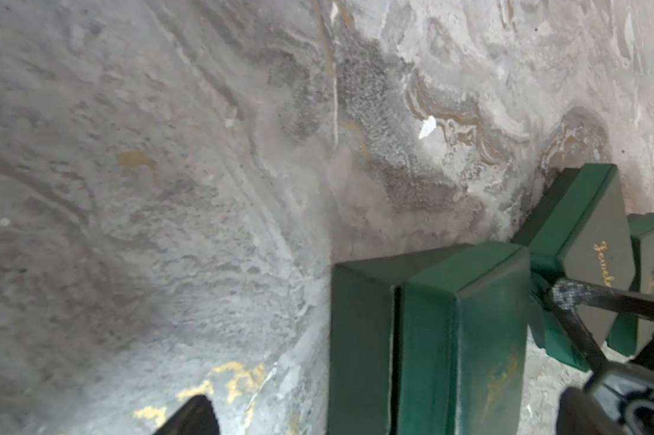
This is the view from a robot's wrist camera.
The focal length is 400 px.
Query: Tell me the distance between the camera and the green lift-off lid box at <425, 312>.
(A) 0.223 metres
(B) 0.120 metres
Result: B
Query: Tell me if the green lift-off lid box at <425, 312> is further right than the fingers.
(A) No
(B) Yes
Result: B
